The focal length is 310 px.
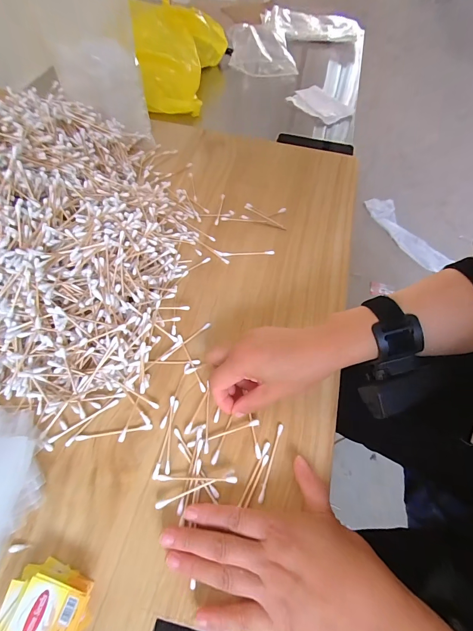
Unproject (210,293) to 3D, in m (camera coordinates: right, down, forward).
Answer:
(-0.034, -0.029, 0.400)

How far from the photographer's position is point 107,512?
0.883 feet

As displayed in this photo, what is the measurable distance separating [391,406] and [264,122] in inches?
35.97

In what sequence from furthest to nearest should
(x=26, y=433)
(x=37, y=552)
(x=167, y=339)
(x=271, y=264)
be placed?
(x=271, y=264)
(x=167, y=339)
(x=26, y=433)
(x=37, y=552)

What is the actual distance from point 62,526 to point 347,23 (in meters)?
1.509

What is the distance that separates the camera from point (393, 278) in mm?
1107

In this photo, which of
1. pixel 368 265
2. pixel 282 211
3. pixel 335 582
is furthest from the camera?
pixel 368 265

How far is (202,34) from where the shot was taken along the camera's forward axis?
0.805 meters

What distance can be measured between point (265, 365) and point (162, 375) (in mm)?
127

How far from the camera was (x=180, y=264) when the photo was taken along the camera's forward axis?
418 millimetres

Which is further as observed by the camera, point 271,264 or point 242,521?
point 271,264

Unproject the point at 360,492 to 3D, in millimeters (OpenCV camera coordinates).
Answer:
(294, 422, 751)

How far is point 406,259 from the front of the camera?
1.150 m

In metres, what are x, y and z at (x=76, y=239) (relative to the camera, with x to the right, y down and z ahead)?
(-0.171, -0.081, 0.328)

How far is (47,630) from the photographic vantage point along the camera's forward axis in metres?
0.211

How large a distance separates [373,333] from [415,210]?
1362mm

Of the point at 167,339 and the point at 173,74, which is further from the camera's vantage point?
the point at 173,74

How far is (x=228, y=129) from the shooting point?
93.9 centimetres

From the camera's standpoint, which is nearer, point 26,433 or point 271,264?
point 26,433

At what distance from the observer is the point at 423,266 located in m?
1.128

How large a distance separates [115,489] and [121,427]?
2.13 inches

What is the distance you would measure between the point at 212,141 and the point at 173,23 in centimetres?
42.1

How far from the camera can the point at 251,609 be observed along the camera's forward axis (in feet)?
0.744
